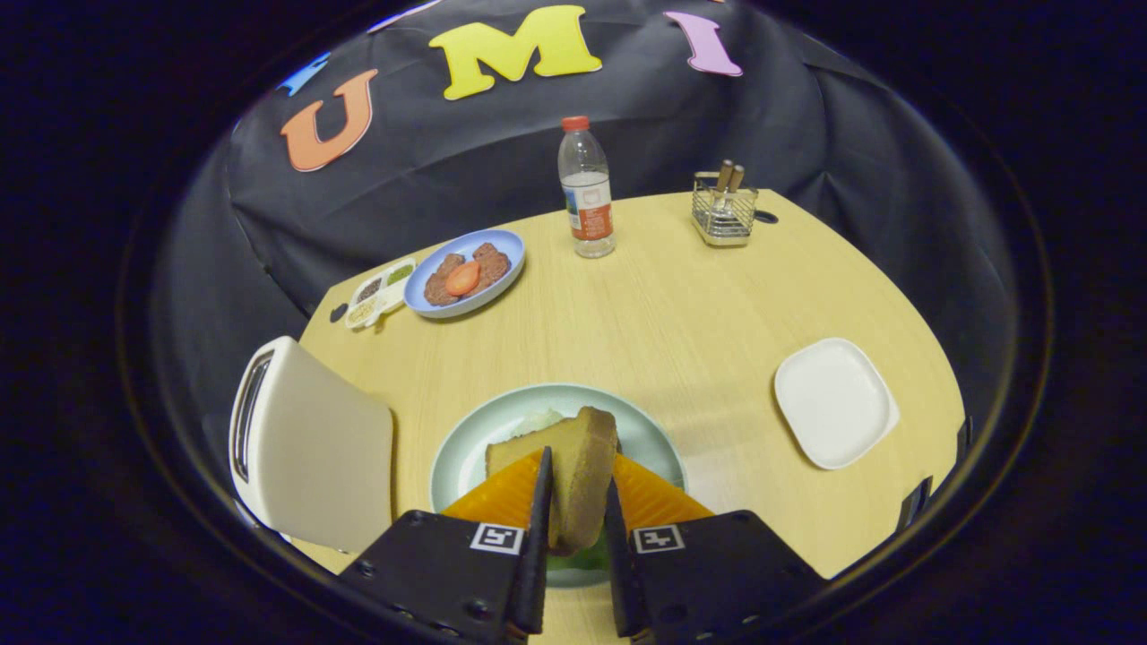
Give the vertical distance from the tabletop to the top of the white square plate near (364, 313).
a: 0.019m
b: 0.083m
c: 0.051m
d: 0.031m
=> d: 0.031m
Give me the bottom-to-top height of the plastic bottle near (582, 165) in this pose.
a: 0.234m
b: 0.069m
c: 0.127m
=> a: 0.234m
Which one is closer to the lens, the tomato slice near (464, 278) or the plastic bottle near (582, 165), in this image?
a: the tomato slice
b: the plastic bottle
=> b: the plastic bottle
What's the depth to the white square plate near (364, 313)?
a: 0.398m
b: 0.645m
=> a: 0.398m
